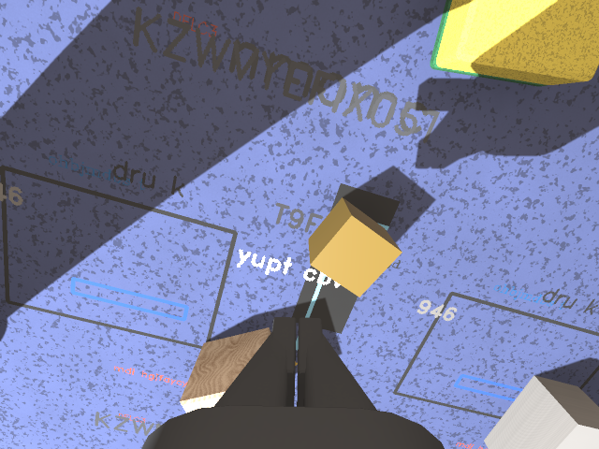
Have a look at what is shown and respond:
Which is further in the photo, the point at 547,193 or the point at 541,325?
the point at 541,325

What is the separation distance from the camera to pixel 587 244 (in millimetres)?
179

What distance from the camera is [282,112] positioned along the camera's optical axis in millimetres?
153

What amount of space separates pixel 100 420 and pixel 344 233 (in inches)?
9.72

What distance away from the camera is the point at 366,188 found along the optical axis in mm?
167

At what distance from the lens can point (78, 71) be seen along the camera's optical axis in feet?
0.479

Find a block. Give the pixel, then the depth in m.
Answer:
[351,248], 0.145 m

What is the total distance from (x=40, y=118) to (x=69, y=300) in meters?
0.112

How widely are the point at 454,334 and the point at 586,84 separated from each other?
0.522 feet

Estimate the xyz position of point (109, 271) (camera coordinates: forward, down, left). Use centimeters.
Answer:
(18.5, 2.9, 11.8)

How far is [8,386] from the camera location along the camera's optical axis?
21.9cm

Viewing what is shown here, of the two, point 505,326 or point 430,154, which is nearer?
point 430,154

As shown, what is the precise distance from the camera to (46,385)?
21.8 centimetres

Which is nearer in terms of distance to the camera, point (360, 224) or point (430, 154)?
point (360, 224)

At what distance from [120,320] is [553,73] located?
0.878ft

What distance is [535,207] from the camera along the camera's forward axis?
0.561 feet

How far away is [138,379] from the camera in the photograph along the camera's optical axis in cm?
21.6

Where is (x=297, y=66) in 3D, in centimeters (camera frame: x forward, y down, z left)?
(14.6, -7.7, 0.1)
